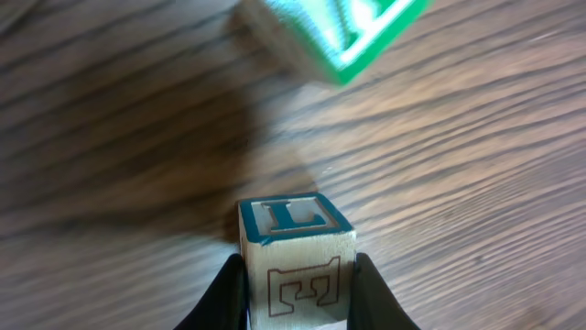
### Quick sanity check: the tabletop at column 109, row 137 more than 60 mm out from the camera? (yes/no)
yes

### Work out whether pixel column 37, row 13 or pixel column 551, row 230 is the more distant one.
pixel column 551, row 230

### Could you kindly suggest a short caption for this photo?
Gripper at a wooden letter block

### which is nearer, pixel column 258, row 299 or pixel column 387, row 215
pixel column 258, row 299

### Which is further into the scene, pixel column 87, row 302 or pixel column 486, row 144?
pixel column 486, row 144

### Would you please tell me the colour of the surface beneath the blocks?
Brown

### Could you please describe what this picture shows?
A wooden block with a letter-like shape on its blue-edged face sits at the tips of a dark gripper above a wood-grained surface, with part of a green-edged block blurred nearby.

